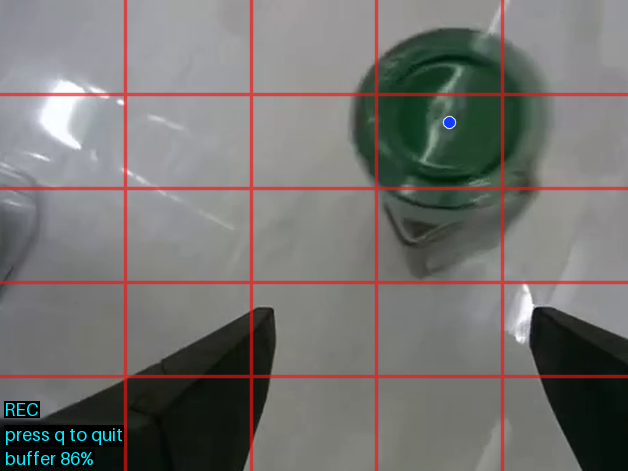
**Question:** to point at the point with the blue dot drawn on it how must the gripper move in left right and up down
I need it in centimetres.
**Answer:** 0.9 centimetres to the right and 4.8 centimetres up

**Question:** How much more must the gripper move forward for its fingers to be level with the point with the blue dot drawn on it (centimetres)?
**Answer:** 0.6 centimetres

